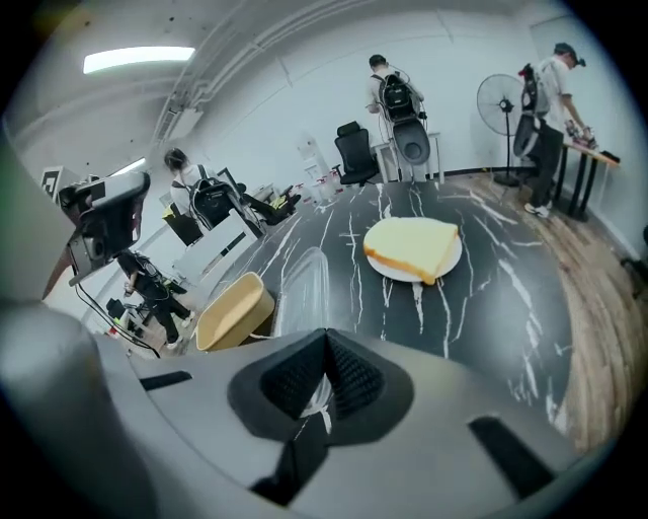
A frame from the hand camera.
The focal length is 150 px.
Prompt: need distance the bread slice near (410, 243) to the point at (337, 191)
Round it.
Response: 233 centimeters

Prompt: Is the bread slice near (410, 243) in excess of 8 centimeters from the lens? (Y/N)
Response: Y

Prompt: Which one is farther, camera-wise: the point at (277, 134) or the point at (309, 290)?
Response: The point at (277, 134)

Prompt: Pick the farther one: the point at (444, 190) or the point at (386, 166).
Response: The point at (386, 166)

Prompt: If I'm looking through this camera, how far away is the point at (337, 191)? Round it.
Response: 229 centimeters

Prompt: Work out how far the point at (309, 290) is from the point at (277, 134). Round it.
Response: 297 centimeters

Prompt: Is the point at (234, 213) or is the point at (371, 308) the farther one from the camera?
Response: The point at (234, 213)

